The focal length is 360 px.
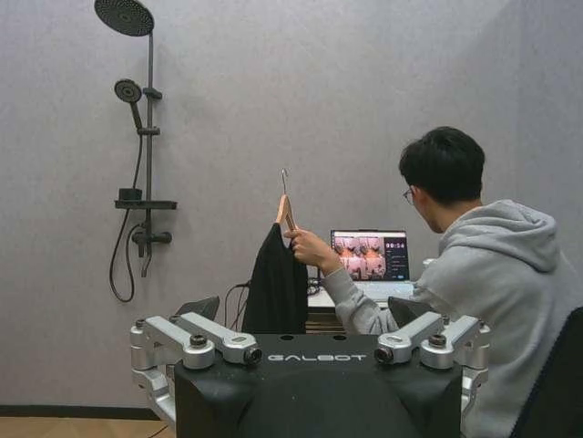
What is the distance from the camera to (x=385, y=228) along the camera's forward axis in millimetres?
1805

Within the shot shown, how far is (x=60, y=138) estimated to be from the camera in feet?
6.12

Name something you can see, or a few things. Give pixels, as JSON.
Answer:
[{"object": "garment", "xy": [279, 286]}]

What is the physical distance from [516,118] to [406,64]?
0.61 m

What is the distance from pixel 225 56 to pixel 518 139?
153.2cm

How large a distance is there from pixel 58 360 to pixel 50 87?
57.01 inches

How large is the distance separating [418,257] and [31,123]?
2.13m

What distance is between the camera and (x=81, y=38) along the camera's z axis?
1856 millimetres

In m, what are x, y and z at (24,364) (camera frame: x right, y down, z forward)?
(-1.406, 0.759, 1.888)

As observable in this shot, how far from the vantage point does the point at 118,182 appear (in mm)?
1856

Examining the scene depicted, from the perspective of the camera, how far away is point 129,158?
1.85 meters

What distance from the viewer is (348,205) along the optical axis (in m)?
1.81

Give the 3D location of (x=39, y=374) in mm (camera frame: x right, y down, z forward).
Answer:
(-1323, 812, 1887)

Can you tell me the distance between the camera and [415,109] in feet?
5.88

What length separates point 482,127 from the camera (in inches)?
70.09
